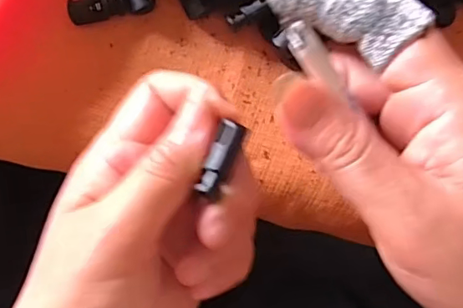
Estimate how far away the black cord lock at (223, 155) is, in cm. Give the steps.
Endpoints: (236, 122), (204, 200)
True size ~ 2.8 cm
Size in pixels = sqrt((236 - 204)**2 + (200 - 122)**2) = 84 px
Focal length ~ 510 px
Depth = focal length * true size / size in pixels = 510 * 2.8 / 84 = 17.0 cm
